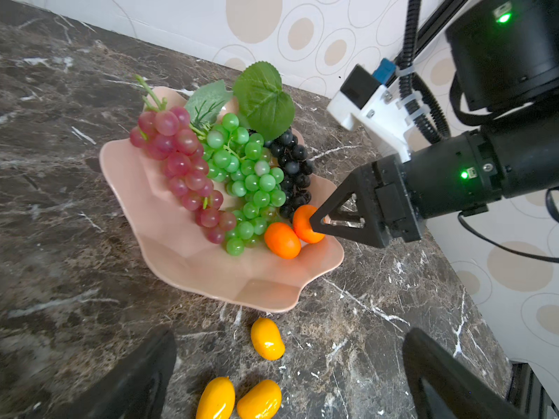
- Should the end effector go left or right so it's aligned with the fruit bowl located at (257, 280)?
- left
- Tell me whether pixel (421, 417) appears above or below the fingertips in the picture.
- below
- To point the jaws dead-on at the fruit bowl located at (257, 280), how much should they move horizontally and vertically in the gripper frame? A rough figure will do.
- left: 0.03 metres; down: 0.08 metres
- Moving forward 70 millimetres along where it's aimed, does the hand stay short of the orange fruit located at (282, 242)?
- yes
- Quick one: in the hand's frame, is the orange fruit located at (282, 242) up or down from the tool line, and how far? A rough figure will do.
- down: 0.06 metres
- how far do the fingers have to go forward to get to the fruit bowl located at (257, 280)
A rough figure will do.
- ~0.12 metres
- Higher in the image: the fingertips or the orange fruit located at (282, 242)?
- the orange fruit located at (282, 242)
